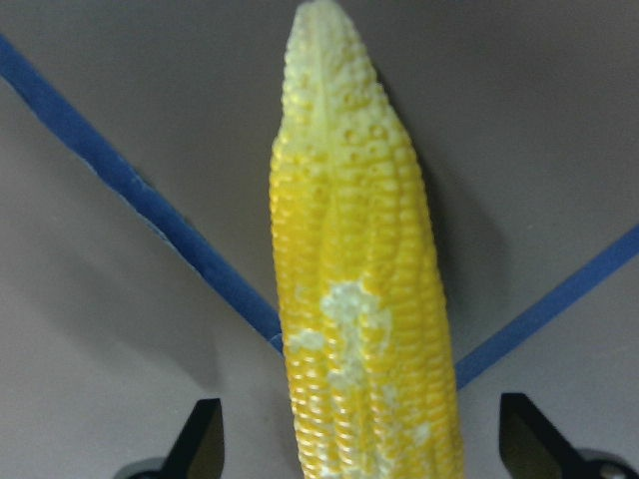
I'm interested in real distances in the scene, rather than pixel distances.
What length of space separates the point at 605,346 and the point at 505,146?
88 mm

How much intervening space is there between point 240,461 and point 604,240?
0.508 feet

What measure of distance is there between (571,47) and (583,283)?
0.264 feet

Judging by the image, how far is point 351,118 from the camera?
0.115 meters

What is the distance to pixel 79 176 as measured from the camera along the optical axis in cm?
14.2

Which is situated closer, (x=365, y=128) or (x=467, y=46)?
(x=365, y=128)

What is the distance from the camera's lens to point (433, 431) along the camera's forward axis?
12.6 centimetres

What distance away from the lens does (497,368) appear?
173 mm

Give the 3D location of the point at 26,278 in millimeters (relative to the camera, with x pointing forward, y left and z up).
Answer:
(149, 96, -12)

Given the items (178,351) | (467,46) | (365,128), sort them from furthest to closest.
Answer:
(178,351)
(467,46)
(365,128)

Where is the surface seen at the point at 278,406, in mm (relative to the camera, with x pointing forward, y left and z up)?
(170, 16, -61)

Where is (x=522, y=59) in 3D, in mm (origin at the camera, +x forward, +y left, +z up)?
(142, -62, 56)

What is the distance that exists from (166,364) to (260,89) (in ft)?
0.323

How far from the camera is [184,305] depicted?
15.6 cm

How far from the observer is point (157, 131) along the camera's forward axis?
5.51 inches

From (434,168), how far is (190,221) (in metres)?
0.081

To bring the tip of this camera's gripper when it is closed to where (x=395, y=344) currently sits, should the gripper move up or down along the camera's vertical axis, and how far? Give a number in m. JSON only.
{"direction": "up", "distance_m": 0.031}

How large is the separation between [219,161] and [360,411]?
3.32 inches

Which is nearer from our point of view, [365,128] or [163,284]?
[365,128]

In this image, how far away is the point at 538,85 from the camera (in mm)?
145

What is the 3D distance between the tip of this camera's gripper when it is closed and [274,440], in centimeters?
3.7

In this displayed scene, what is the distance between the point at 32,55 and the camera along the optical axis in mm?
132

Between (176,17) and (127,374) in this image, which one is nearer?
(176,17)

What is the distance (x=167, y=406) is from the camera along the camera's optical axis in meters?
0.166

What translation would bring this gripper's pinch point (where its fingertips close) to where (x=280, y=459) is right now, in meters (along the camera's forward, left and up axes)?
(0.016, 0.028, -0.026)

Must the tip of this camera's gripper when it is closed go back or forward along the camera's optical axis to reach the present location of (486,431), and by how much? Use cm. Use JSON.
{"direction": "forward", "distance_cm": 2.1}

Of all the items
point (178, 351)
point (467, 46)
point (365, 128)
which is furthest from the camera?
point (178, 351)
